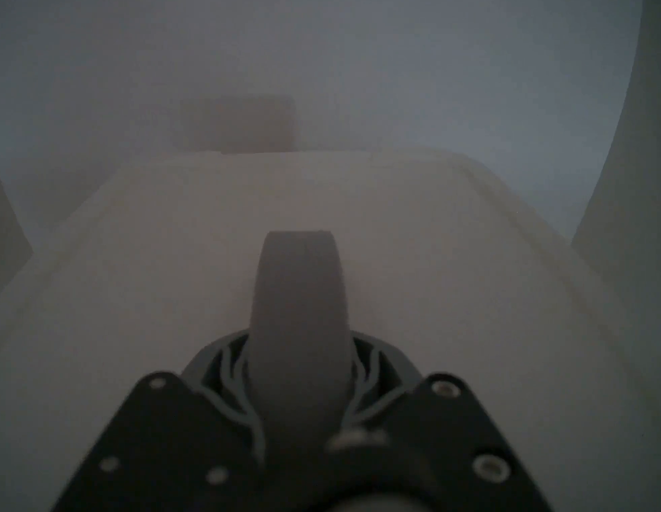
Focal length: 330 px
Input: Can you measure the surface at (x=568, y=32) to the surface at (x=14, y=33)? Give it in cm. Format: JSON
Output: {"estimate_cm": 71.4}
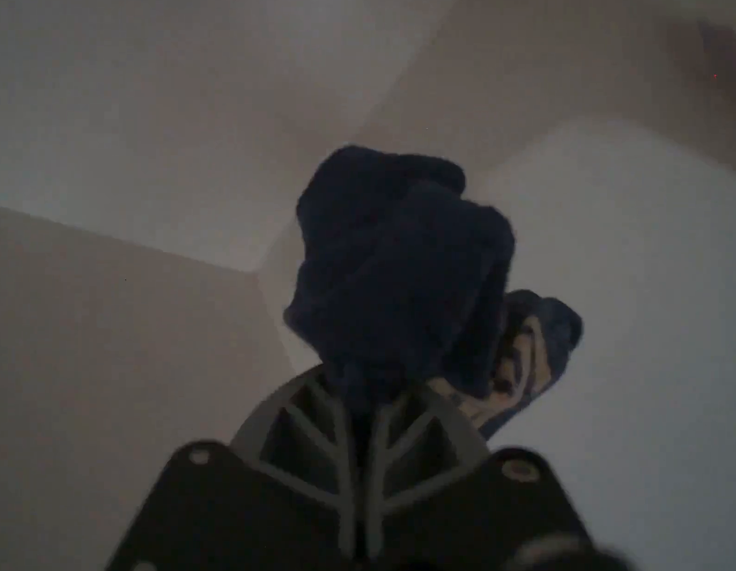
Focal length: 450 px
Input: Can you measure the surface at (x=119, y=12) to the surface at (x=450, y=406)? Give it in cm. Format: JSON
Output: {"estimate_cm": 32.8}
